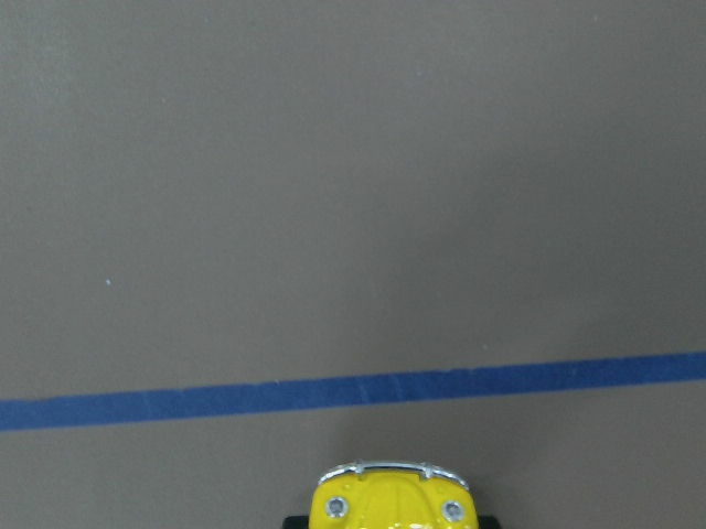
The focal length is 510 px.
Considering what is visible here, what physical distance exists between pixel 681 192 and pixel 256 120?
0.16 meters

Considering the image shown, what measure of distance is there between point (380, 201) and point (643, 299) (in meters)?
0.10

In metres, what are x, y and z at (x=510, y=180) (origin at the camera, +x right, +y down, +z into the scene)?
(0.057, -0.031, 0.185)

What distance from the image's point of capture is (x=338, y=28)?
0.18 metres

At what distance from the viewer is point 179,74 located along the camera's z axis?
0.584ft

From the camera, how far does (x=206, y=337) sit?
0.17m

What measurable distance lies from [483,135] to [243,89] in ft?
0.28

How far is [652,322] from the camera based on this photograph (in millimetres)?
185

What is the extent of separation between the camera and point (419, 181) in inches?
7.18

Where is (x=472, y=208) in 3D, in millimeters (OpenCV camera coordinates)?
(43, -21, 183)

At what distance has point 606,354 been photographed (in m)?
0.18

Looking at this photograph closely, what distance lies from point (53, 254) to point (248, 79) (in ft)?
0.29

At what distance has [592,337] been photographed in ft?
0.60

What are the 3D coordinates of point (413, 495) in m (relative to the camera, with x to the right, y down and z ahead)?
(0.016, 0.062, 0.138)

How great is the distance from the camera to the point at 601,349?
0.18m

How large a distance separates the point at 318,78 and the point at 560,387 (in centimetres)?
13.9

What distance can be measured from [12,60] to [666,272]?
24.3 cm

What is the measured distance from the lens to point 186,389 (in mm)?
173
